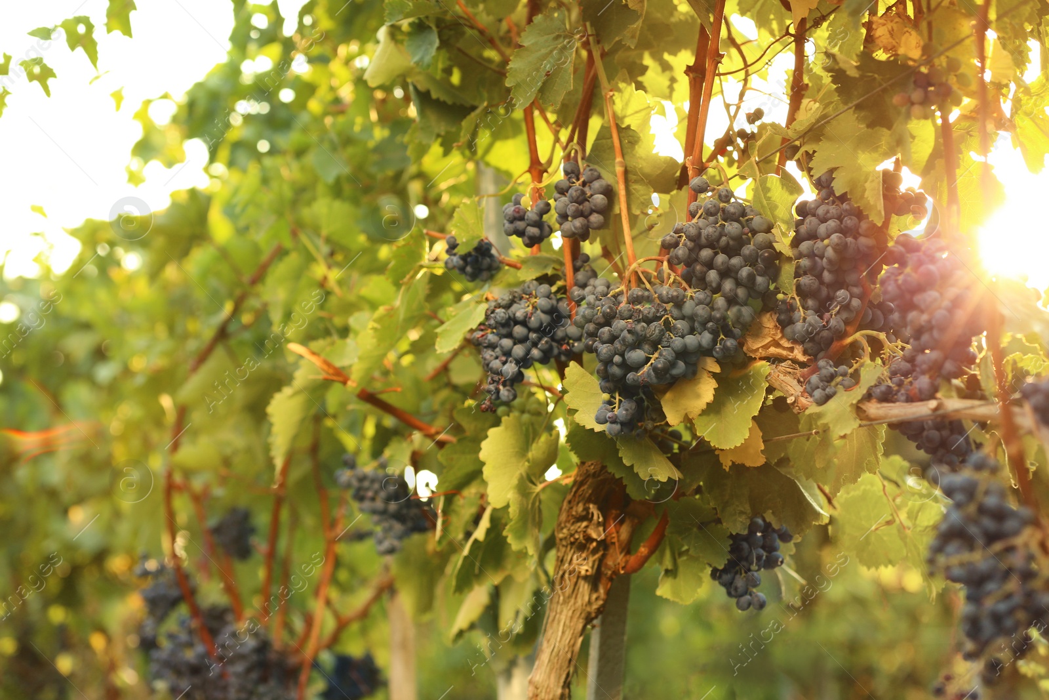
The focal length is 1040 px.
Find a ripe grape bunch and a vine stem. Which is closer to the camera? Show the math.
Ripe grape bunch: at (930, 337), depth ~ 84.5 cm
Vine stem: at (616, 145), depth ~ 114.0 cm
Depths: 84.5 < 114.0
Closer: ripe grape bunch
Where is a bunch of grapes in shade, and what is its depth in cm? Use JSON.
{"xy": [838, 264], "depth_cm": 97.4}
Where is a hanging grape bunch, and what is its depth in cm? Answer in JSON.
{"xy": [989, 561], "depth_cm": 74.2}
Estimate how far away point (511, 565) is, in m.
1.42
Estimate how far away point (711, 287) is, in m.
1.00
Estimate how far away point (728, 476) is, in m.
1.14
